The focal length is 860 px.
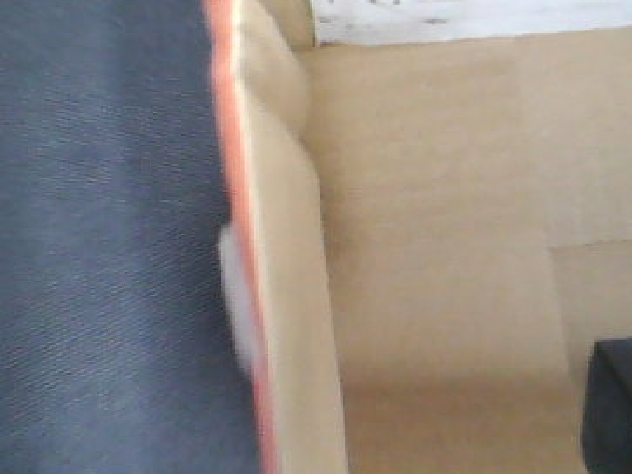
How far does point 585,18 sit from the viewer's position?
0.258 metres

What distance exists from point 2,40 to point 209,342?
115mm

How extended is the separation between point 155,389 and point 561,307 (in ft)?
0.420

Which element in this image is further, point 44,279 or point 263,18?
point 44,279

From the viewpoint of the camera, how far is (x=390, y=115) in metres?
0.272

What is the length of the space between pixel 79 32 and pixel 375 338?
133 millimetres

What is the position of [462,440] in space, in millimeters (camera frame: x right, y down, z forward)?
(44, 61, 272)

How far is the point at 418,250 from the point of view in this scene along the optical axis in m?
0.274

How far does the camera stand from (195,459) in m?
0.270

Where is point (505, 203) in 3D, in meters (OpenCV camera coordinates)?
(0.060, -0.011, 0.276)

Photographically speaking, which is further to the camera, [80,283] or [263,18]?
[80,283]

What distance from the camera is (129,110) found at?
10.42 inches

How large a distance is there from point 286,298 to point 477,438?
14.8cm

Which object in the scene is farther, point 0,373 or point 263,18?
point 0,373

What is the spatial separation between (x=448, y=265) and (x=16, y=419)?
141 millimetres

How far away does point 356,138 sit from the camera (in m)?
0.271

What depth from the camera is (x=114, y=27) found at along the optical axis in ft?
0.865

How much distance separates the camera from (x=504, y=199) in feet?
0.907

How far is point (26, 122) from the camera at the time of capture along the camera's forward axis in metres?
0.265

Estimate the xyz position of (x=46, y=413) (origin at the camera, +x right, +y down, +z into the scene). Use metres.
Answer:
(-0.083, 0.054, 0.269)
